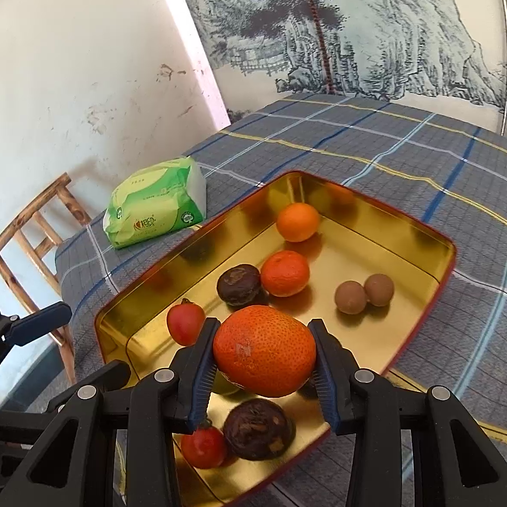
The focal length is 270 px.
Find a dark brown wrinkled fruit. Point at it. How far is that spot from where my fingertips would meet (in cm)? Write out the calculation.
Where the fingertips would meet: pixel (264, 329), depth ≈ 12.9 cm
Dark brown wrinkled fruit: pixel (239, 285), depth ≈ 20.7 cm
Ahead = object depth − fingertip depth = 20.7 − 12.9 = 7.8 cm
Right of the fingertips ≈ -1.9 cm
Down from the fingertips ≈ -1.4 cm
Distance = √(ahead² + right² + down²) = √(7.8² + (-1.9)² + (-1.4)²) = 8.1 cm
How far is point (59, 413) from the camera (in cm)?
5.1
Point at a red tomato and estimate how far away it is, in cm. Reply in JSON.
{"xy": [185, 322], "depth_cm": 19.0}
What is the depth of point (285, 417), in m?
0.137
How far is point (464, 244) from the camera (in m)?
0.203
